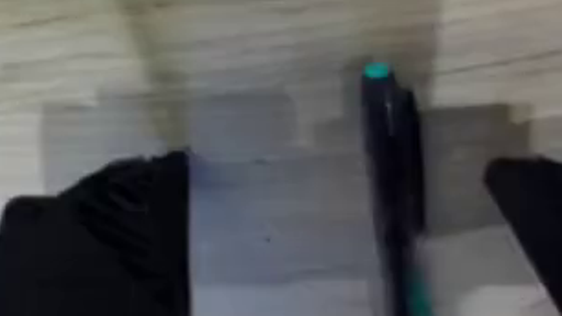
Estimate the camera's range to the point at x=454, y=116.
about 21.1 cm
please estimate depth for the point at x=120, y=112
about 19.7 cm
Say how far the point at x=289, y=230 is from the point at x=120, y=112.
about 6.7 cm
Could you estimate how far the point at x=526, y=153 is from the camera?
about 21.8 cm
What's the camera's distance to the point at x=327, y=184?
about 21.5 cm
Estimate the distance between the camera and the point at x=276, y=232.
about 21.9 cm
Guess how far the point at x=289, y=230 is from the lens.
about 22.0 cm
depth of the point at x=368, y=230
about 22.3 cm
